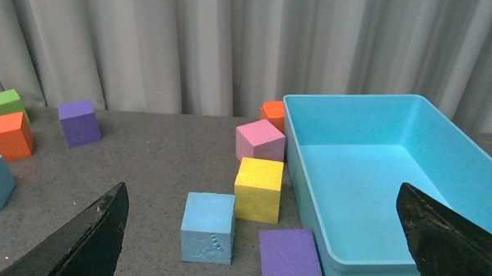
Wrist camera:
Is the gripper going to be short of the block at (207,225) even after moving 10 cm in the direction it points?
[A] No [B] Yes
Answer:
[B]
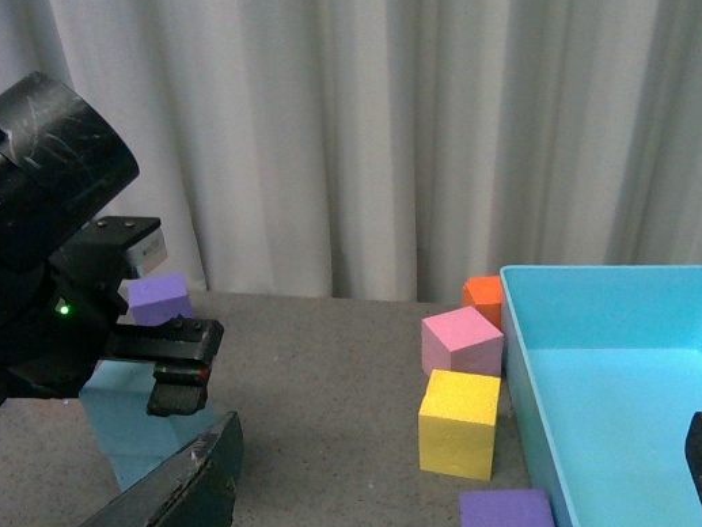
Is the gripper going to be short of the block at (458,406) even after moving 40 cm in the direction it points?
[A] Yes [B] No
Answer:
[B]
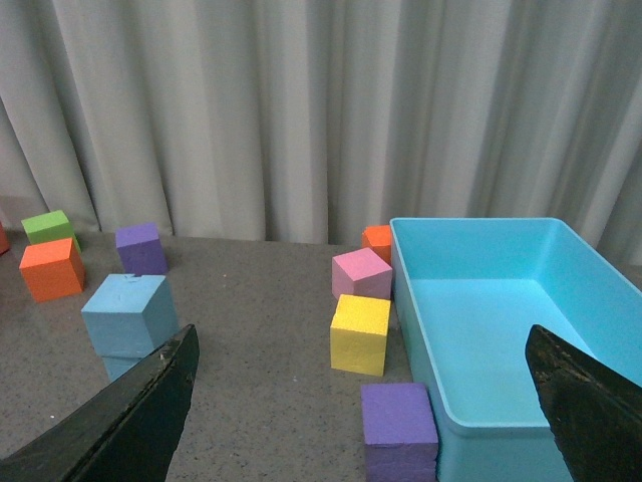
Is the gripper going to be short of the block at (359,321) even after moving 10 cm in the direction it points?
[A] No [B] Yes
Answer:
[B]
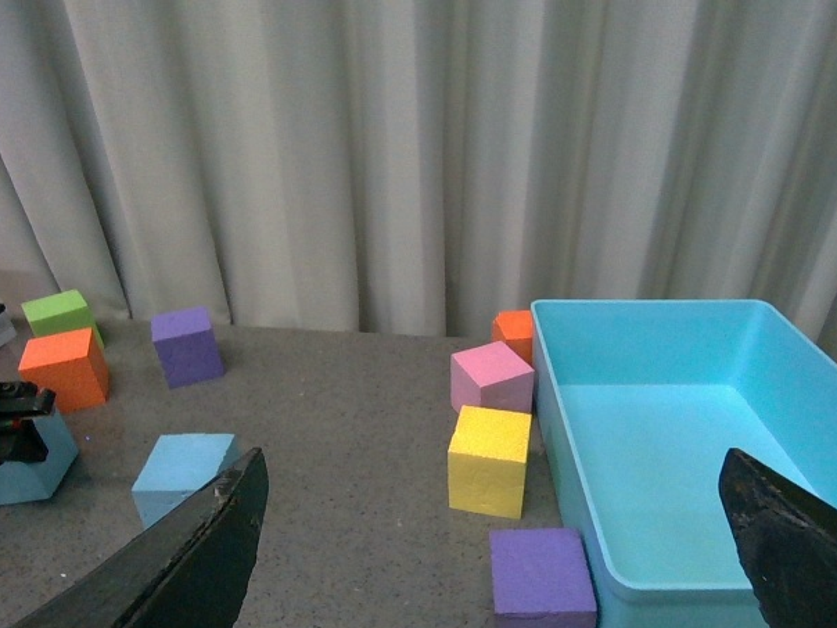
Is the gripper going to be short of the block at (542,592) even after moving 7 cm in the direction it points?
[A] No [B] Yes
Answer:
[B]
